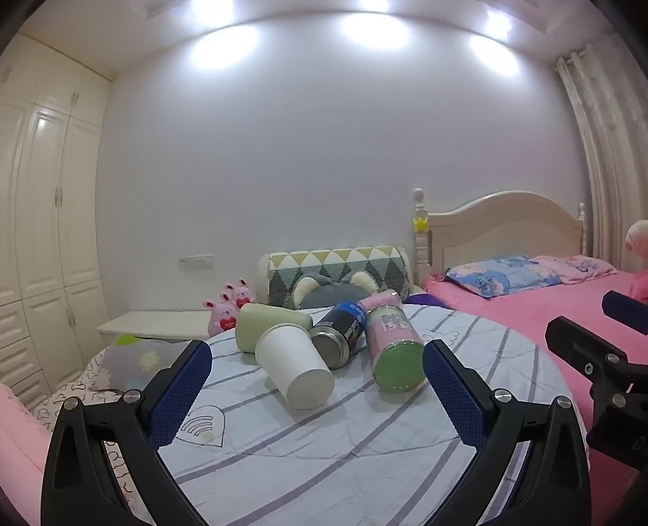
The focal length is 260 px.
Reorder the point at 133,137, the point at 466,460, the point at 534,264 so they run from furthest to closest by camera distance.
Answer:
the point at 133,137, the point at 534,264, the point at 466,460

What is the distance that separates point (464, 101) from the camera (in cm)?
122.3

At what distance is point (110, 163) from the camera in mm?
1273

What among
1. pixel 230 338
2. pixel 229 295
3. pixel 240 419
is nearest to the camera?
pixel 240 419

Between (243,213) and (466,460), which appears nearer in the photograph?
(466,460)

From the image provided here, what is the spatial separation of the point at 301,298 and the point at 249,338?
0.730m

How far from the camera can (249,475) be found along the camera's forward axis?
0.138m

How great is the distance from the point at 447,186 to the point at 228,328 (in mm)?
1333

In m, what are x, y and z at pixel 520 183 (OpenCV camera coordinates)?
(1.342, -0.544, 1.296)

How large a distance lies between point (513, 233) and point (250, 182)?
5.426ft

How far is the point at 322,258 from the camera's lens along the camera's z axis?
1248 millimetres

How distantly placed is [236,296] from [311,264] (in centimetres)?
39.9

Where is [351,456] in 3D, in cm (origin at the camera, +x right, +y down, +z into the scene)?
(2.3, 15.5, 16.1)

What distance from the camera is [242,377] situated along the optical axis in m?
0.295

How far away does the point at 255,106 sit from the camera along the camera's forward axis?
4.072ft

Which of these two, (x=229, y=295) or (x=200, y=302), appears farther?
(x=200, y=302)

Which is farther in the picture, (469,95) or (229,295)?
(469,95)

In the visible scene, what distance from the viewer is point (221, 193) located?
51.90 inches

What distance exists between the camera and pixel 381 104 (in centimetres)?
124.1

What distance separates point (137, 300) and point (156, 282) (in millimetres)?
250

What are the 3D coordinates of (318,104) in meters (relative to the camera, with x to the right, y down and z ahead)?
(-0.027, -0.894, 1.243)

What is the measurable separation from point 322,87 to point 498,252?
4.761 ft

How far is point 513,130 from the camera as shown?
1.237 meters
